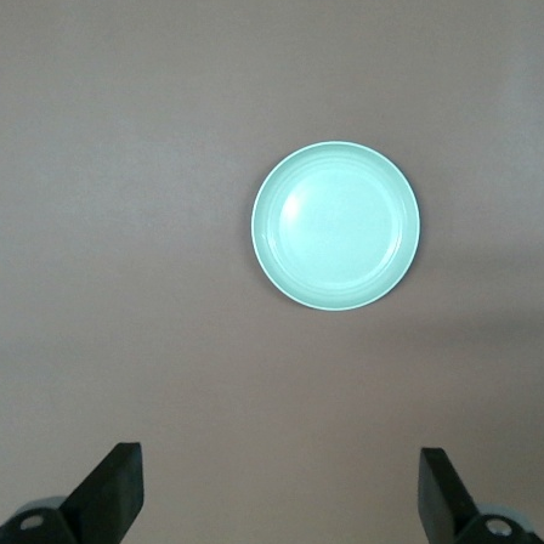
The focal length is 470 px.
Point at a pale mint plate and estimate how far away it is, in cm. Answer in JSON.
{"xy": [335, 221], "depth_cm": 57.9}
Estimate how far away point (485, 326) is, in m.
0.600
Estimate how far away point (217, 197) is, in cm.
58.1
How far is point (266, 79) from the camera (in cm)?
55.9
